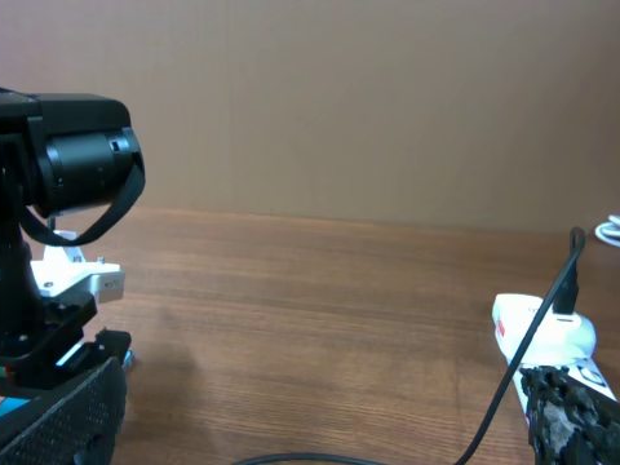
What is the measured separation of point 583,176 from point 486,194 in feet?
0.434

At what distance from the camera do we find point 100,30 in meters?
0.584

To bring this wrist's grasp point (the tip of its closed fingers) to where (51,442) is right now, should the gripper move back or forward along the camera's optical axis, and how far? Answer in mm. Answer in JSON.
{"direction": "back", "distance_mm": 23}

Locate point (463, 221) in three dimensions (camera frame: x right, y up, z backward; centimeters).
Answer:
(23.2, 1.6, -62.3)

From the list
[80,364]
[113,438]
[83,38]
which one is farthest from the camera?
[83,38]

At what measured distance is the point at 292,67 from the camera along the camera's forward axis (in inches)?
22.22

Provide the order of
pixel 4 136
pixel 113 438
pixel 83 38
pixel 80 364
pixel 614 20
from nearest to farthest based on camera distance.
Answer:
pixel 113 438 < pixel 4 136 < pixel 80 364 < pixel 614 20 < pixel 83 38

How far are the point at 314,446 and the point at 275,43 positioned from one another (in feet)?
1.580

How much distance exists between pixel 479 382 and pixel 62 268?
335mm

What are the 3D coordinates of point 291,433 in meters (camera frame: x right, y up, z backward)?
(-0.013, -0.143, -0.298)

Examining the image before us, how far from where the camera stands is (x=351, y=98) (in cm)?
57.0

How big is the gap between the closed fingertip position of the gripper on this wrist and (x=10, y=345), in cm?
22.0

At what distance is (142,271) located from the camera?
0.499 metres

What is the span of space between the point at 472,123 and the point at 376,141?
131mm

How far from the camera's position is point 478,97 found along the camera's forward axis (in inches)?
21.43

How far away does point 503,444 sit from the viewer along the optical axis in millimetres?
287

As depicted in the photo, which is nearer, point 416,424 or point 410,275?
point 416,424

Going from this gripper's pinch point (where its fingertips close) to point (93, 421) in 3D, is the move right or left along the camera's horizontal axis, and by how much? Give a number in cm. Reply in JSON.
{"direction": "left", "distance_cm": 4.7}

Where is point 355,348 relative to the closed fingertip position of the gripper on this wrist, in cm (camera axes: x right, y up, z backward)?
(3.8, -7.0, -28.3)

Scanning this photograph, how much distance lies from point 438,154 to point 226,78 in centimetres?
31.5

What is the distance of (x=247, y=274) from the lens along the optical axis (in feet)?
1.627

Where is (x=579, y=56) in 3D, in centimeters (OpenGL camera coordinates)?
(33.7, 22.1, -50.5)

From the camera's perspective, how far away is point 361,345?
381 millimetres

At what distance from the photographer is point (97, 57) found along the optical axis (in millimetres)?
602

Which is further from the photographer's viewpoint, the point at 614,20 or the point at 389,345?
the point at 614,20

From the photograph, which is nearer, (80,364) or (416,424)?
(80,364)

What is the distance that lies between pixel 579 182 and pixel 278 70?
449 mm
